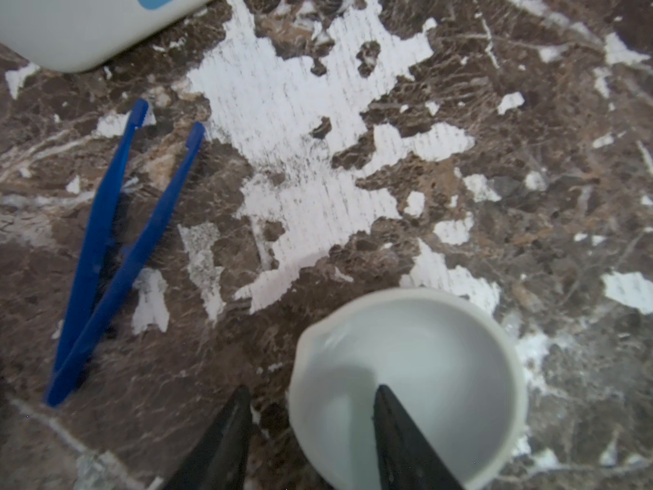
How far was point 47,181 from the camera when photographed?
0.102 meters

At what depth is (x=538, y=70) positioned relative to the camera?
114mm

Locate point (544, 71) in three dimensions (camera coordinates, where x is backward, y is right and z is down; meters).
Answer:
(-0.114, 0.086, -0.064)

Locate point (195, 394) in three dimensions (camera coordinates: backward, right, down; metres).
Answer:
(-0.099, -0.049, 0.052)

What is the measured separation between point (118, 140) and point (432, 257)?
13.1 cm

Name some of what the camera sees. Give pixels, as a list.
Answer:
- small white bowl (437, 339)

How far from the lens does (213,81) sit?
0.108 m

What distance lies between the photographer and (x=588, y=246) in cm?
11.0

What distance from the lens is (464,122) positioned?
11.1 centimetres

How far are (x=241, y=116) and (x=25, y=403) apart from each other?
5.14 inches

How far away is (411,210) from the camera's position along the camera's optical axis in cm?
10.8

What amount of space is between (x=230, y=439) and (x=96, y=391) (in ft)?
0.219

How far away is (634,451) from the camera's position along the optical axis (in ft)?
0.346

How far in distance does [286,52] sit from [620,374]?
0.171 meters

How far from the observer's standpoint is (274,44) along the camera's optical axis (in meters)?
0.110

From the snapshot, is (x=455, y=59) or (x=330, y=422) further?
(x=455, y=59)
